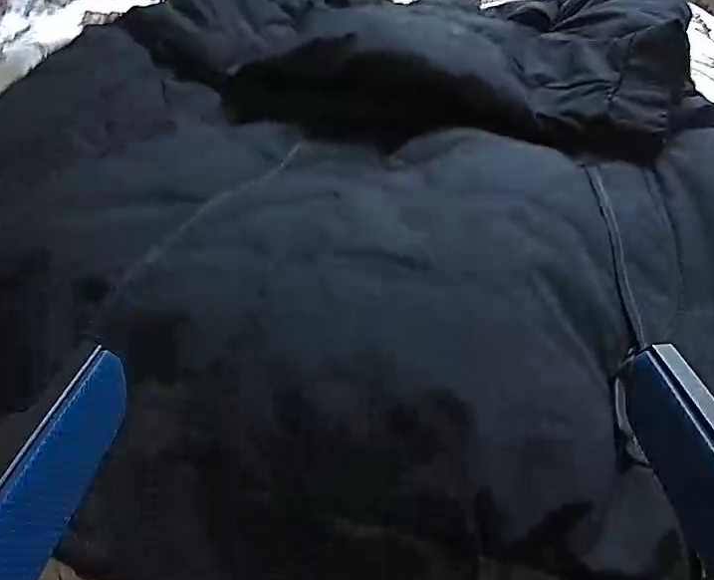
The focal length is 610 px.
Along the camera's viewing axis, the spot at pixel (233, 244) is 9.9 inches out.
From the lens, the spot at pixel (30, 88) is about 14.6 inches away.
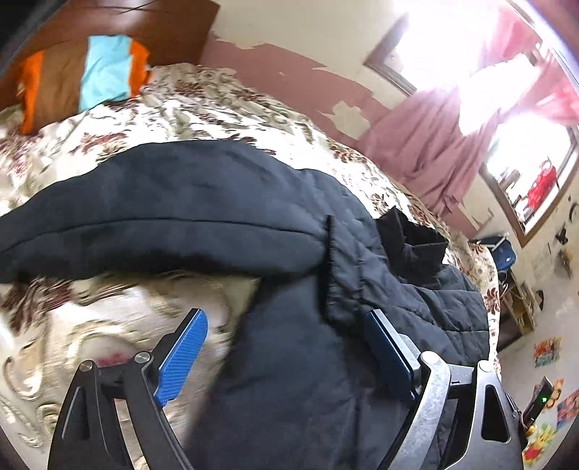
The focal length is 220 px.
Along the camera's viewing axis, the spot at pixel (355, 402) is 5.9 inches out.
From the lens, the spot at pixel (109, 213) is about 4.6 inches away.
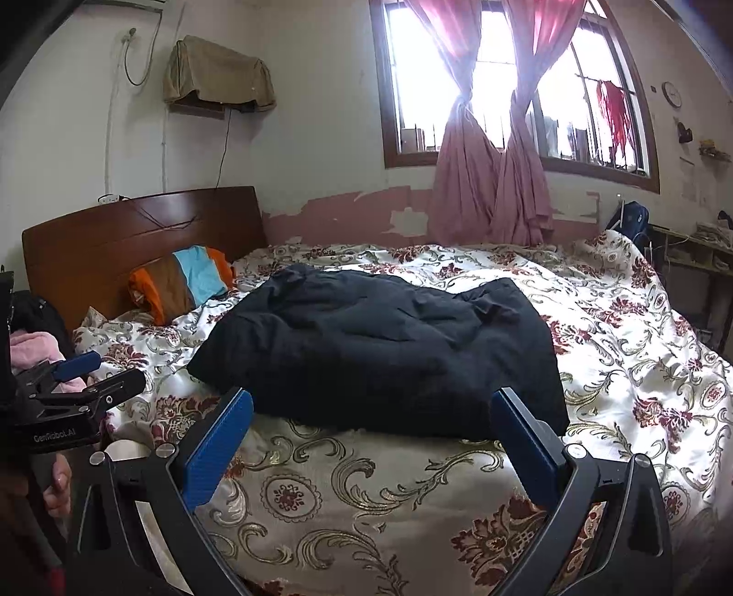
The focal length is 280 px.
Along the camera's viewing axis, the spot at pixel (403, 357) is 12.7 inches out.
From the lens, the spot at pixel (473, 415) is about 10.7 inches away.
